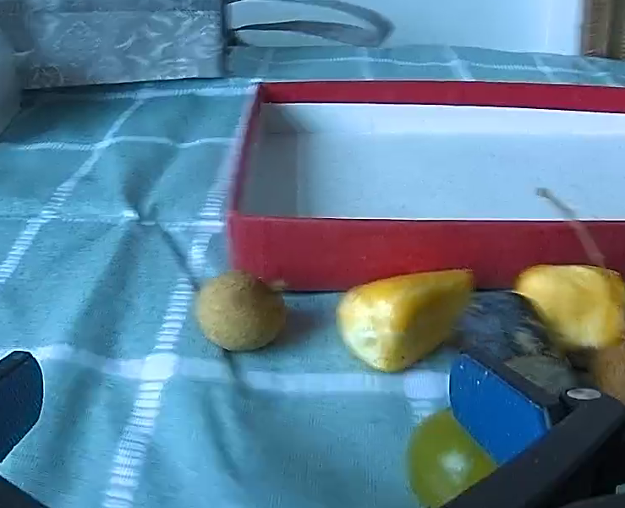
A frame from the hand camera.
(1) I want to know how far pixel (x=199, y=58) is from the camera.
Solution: 19.0 inches
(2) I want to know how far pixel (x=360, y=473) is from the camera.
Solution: 7.0 inches
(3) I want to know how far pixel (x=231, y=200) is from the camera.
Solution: 9.7 inches
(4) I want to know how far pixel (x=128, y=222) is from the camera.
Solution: 11.7 inches
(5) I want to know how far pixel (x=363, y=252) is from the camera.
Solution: 9.5 inches
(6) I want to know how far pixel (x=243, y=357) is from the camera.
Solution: 8.7 inches
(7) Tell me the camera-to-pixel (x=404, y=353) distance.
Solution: 8.3 inches
